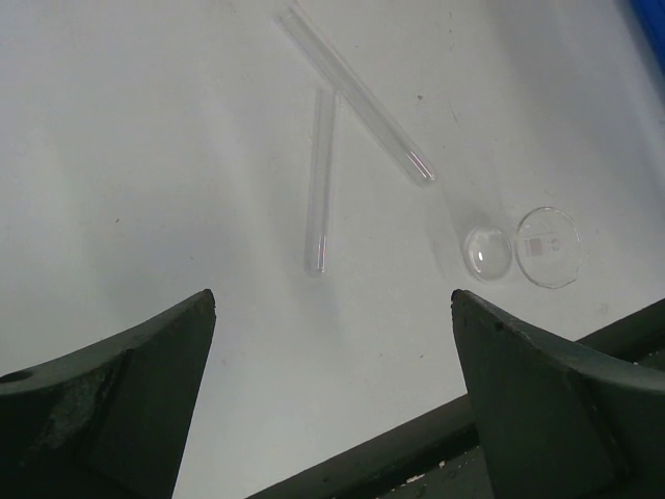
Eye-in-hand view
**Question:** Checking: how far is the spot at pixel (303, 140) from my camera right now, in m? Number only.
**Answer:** 0.316

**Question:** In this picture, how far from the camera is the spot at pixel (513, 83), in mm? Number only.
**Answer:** 367

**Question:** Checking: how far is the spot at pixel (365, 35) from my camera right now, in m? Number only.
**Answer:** 0.335

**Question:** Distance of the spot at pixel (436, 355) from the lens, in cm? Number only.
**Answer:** 33.0

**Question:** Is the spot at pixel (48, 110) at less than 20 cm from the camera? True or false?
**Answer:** False.

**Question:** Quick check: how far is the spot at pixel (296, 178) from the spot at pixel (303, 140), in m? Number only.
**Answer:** 0.031

